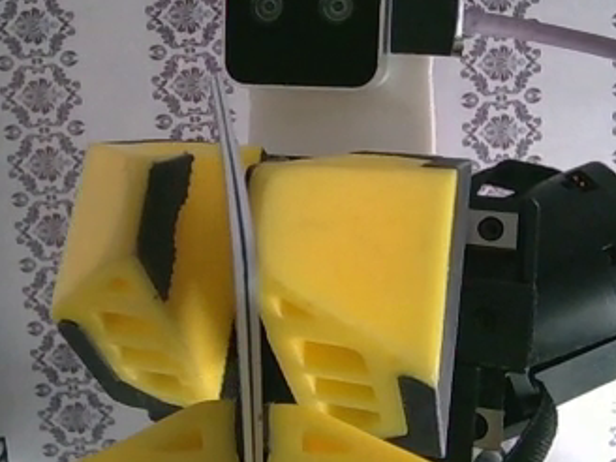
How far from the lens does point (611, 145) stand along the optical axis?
26.66 inches

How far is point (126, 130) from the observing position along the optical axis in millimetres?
638

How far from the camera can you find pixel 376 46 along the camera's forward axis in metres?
0.18

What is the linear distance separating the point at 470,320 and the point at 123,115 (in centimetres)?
51.8

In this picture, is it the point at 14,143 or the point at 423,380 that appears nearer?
the point at 423,380

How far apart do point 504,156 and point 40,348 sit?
1.490ft

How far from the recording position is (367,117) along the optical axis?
202 millimetres

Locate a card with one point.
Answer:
[235,209]

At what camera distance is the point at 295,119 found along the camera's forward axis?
0.675 feet

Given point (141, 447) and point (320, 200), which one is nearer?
point (141, 447)

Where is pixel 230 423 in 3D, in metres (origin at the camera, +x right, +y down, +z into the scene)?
(-0.009, 0.022, 0.085)

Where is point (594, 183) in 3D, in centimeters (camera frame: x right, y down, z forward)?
(9.4, -1.6, 25.0)

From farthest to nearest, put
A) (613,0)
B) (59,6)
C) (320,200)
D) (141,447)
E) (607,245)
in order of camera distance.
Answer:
1. (613,0)
2. (59,6)
3. (607,245)
4. (320,200)
5. (141,447)

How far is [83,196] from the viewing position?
125 mm

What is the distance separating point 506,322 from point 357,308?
74mm

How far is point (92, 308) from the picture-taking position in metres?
0.12

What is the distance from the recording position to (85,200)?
4.84 inches

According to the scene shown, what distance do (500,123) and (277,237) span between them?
59.4cm
